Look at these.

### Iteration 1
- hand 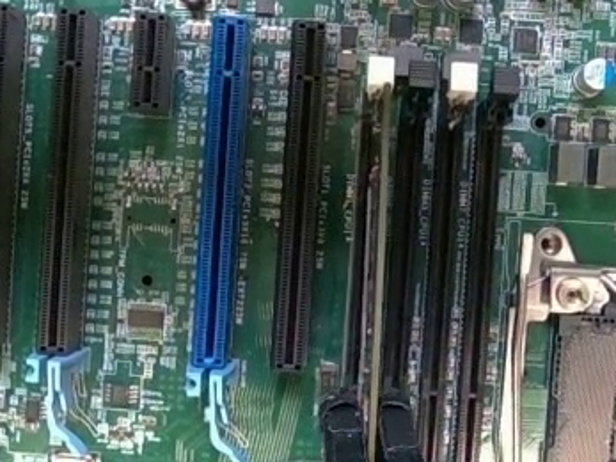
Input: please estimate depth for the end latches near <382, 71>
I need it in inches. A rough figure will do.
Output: 7 inches
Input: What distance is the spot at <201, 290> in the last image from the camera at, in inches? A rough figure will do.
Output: 7 inches

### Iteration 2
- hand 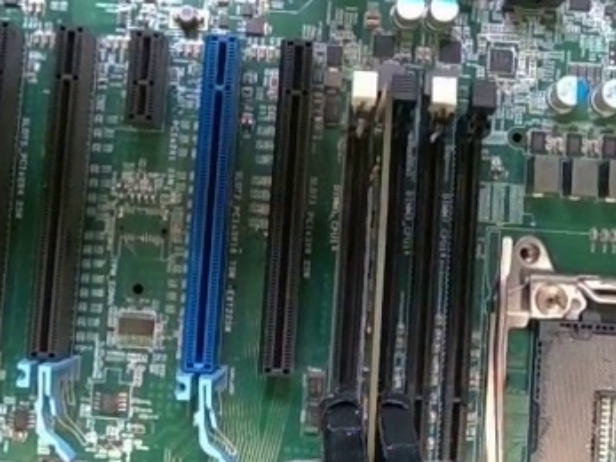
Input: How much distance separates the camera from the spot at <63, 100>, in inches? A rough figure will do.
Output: 7 inches
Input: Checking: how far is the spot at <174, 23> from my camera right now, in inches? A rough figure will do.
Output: 8 inches
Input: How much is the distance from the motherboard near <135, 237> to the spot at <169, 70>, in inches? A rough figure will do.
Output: 2 inches
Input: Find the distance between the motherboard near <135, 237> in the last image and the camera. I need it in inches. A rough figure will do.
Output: 8 inches

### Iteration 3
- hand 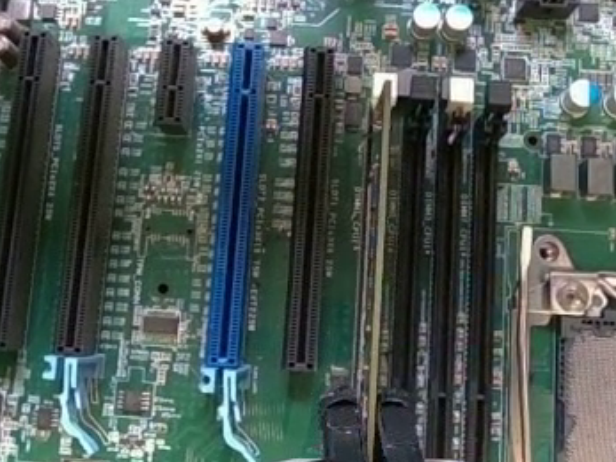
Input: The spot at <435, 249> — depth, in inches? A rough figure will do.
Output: 8 inches

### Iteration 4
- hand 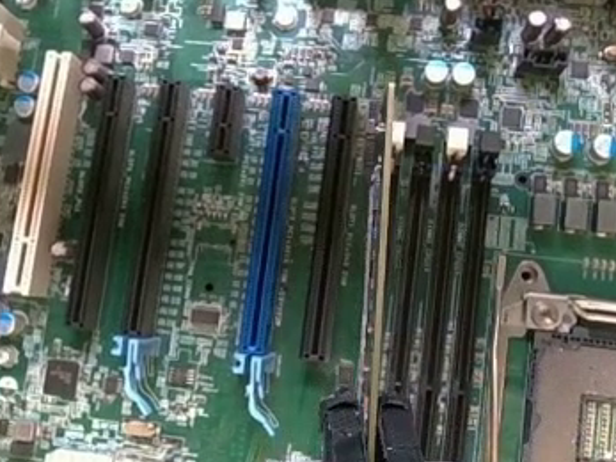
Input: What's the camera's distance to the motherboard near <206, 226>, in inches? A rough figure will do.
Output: 10 inches
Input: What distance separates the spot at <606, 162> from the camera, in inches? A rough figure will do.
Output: 9 inches
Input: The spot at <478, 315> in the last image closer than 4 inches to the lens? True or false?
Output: false
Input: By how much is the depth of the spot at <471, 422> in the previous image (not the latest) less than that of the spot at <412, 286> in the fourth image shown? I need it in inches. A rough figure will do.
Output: 2 inches
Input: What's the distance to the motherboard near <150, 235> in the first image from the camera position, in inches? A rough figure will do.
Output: 7 inches
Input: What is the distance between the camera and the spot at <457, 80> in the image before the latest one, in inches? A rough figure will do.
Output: 7 inches
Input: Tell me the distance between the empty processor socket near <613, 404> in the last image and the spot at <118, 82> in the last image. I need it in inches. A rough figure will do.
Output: 8 inches
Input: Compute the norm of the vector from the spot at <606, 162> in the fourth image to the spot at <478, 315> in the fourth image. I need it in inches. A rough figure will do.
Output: 3 inches
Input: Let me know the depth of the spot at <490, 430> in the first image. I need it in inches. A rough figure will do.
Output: 7 inches
